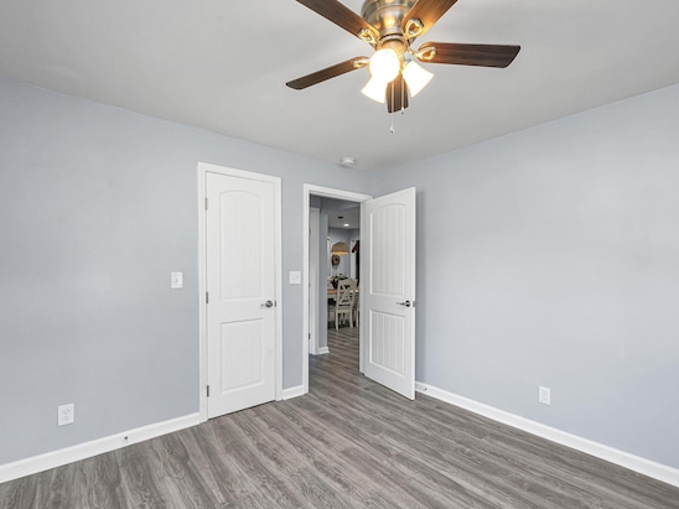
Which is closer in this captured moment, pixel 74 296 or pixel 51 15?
pixel 51 15

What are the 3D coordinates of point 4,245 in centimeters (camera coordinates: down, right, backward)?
(-5, -203, -211)

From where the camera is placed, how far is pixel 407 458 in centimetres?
236

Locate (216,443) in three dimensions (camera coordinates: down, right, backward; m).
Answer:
(1.40, -0.91, -2.55)

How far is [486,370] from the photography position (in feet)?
9.96

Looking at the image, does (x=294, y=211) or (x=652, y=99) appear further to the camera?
(x=294, y=211)

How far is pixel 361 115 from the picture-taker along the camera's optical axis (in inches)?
101

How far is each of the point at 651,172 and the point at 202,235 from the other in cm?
325

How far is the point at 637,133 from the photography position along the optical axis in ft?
7.37

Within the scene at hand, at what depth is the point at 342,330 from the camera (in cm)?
675

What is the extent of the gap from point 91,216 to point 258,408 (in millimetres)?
2082

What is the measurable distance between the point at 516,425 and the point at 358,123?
2765 mm

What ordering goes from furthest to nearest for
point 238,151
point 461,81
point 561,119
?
point 238,151
point 561,119
point 461,81

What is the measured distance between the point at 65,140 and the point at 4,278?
37.3 inches

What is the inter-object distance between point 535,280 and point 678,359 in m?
0.93

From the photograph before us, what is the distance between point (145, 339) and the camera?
260 cm

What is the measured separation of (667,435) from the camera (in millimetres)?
2114

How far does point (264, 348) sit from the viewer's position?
326cm

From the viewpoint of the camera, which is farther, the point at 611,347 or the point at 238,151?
the point at 238,151

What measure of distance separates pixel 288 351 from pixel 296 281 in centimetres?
69

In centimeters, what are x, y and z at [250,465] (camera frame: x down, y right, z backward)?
(140, -59, -229)

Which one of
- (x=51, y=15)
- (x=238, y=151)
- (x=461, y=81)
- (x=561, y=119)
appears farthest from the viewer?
(x=238, y=151)

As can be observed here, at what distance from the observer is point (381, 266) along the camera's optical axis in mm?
3792
